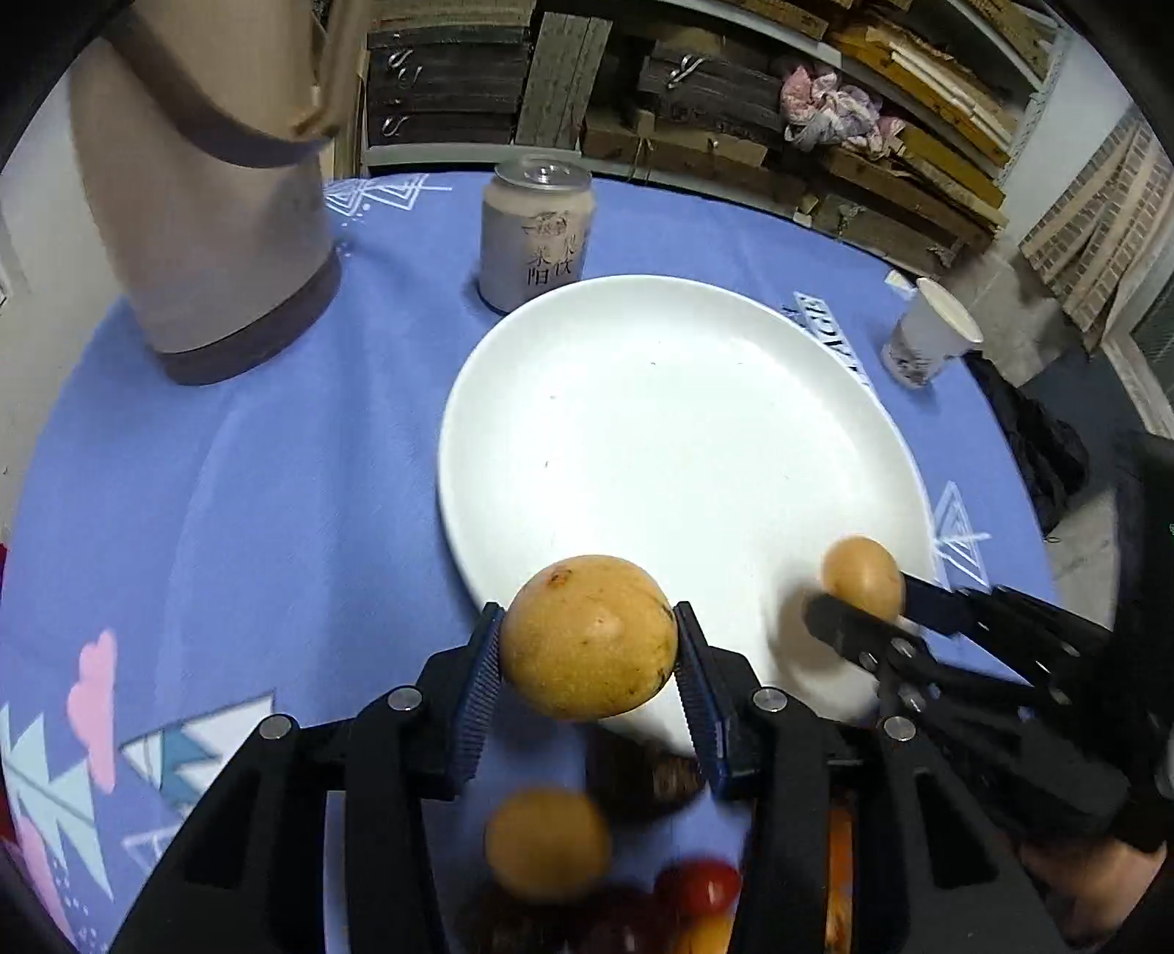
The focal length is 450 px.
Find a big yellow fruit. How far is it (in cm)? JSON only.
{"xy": [588, 634], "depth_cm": 9.5}
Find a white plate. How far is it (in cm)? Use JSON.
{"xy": [666, 425], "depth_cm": 23.3}
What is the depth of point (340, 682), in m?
0.151
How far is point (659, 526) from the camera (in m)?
0.205
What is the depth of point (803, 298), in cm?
34.5
